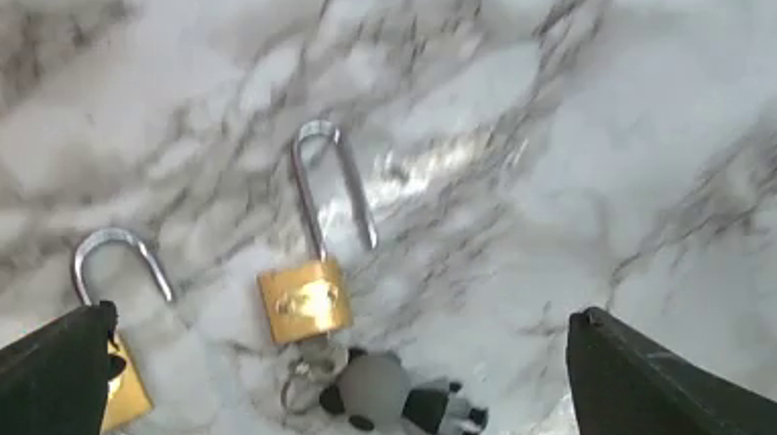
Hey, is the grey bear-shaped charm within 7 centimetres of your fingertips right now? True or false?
false
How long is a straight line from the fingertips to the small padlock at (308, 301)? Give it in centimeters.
14.2
